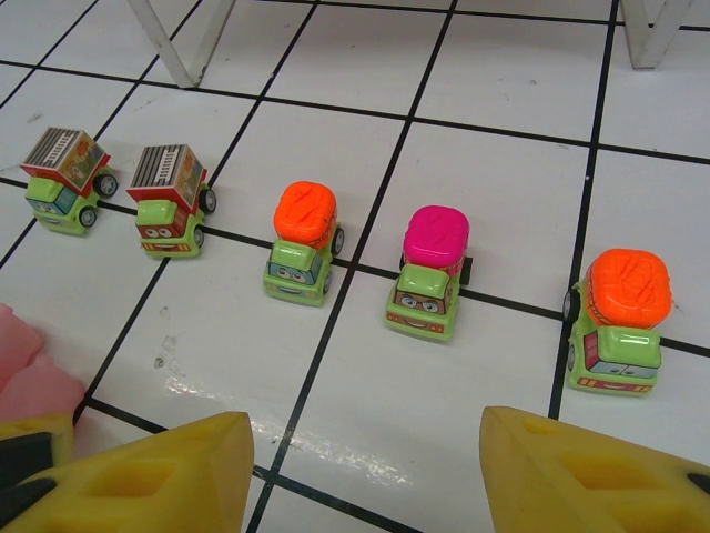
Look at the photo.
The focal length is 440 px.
Input: Checking: how far is the spot at [378, 423] from my camera right now (m)? Reply in plain English.
Output: Roughly 0.181 meters from the viewpoint.
Input: How big is the depth gap between the spot at [474, 291] and the spot at [176, 434] (m)? Reply in plain English.
Output: 0.123 meters behind.
Input: Camera distance of the spot at [517, 442] (m)? Reply in plain English.
Output: 0.072 meters or so.
Input: Which object has the greater depth, the spot at [246, 162] or the spot at [110, 58]? Reply in plain English.
Output: Looks like the spot at [110, 58].
